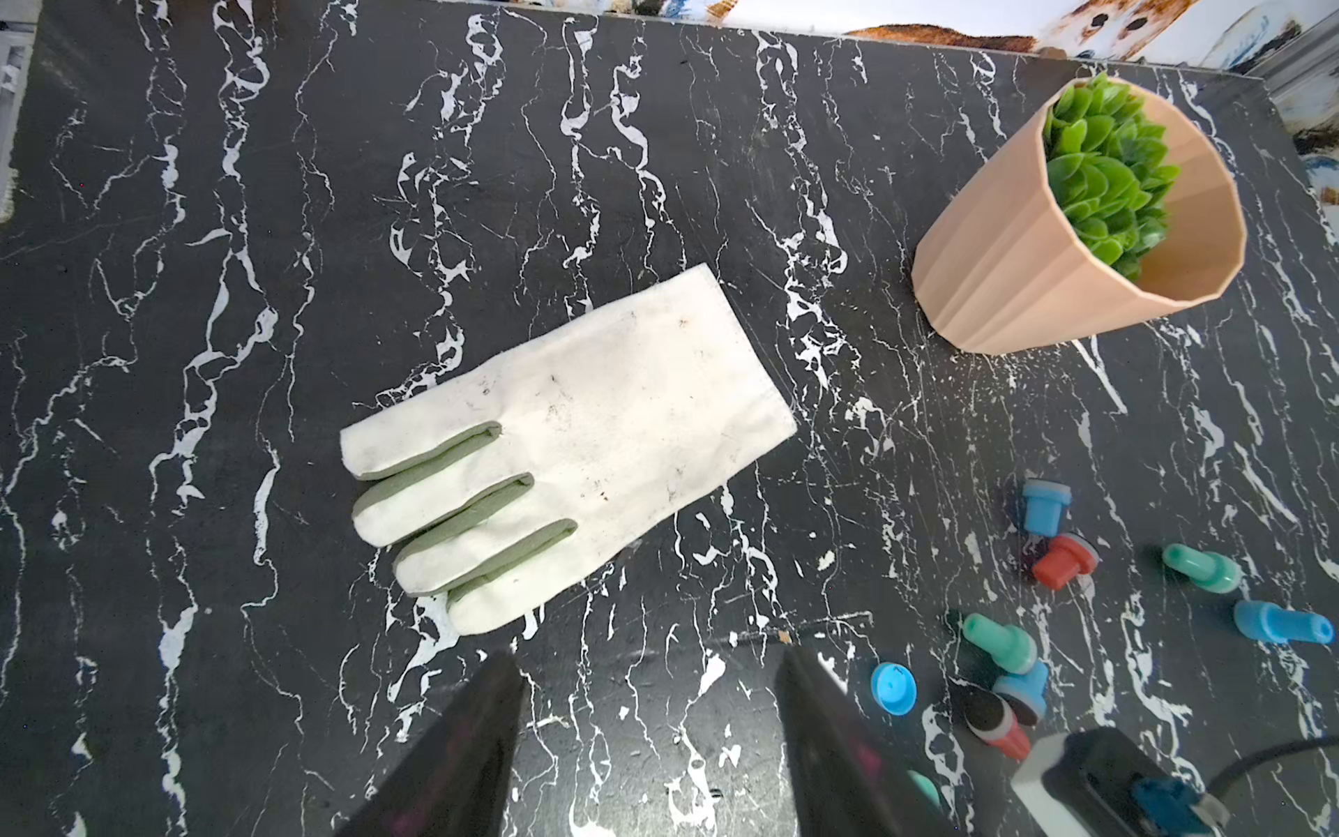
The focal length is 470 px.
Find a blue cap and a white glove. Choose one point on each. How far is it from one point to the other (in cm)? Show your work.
Blue cap: pixel (895, 684), depth ≈ 29.1 cm
White glove: pixel (569, 443), depth ≈ 28.4 cm
Gap across the image ≈ 24.7 cm
Depth gap = 29.1 - 28.4 = 0.7 cm
Total distance = √(gap across the image² + depth gap²) = √(24.7² + 0.7²) = 24.7 cm
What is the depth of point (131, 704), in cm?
22.7
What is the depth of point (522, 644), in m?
0.263
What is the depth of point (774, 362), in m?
0.332
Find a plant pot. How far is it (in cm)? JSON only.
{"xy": [1011, 283], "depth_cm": 28.0}
